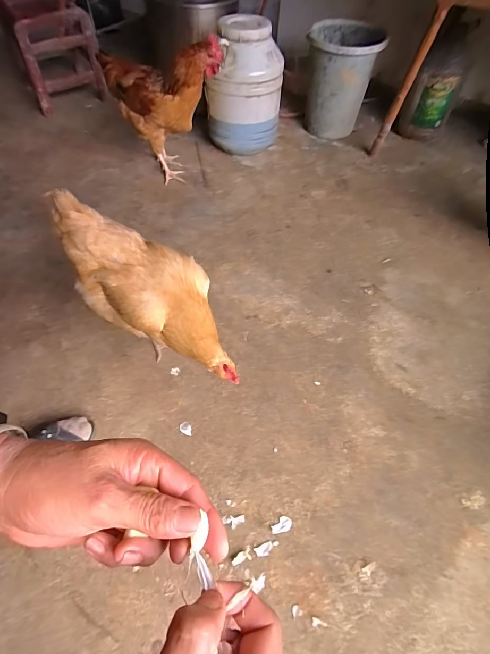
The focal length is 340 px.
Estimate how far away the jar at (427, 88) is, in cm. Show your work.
Edges: (464, 23), (412, 139)
Real size ≈ 45.3 cm
Size in the image = √((464 - 412)² + (139 - 23)²) = 127 px
Depth = focal length × real size / size in the image = 340 × 45.3 / 127 = 121.3 cm
